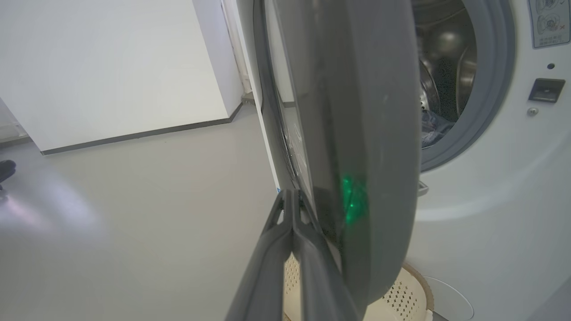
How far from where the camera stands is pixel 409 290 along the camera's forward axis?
380 mm

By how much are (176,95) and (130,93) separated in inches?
11.91

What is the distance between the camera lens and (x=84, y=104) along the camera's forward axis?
1442 millimetres

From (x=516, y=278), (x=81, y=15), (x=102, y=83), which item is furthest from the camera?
(x=102, y=83)

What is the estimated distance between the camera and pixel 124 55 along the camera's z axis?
1304 millimetres

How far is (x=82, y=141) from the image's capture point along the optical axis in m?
1.562

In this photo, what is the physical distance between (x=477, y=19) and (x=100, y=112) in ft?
6.357

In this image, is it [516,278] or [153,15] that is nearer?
[516,278]

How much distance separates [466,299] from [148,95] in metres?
1.746

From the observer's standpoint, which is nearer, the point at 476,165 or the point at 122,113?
the point at 476,165

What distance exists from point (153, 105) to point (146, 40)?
0.399 metres

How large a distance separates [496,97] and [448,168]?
0.104 m

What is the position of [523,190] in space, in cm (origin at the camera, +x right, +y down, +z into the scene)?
(26.2, 3.5, 22.5)

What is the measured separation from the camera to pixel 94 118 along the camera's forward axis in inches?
58.43

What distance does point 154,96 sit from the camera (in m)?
1.436

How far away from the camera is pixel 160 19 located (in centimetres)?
120.4

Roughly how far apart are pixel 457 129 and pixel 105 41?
174.8cm

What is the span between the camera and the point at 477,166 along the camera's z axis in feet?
0.860

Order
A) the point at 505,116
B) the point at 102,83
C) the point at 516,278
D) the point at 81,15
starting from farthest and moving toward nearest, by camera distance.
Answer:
the point at 102,83
the point at 81,15
the point at 516,278
the point at 505,116

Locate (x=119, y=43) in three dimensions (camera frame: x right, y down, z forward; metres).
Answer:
(-0.982, -0.690, 1.263)

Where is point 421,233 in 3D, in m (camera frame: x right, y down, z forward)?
(0.221, 0.120, 0.345)

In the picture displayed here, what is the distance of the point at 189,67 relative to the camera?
136.6cm
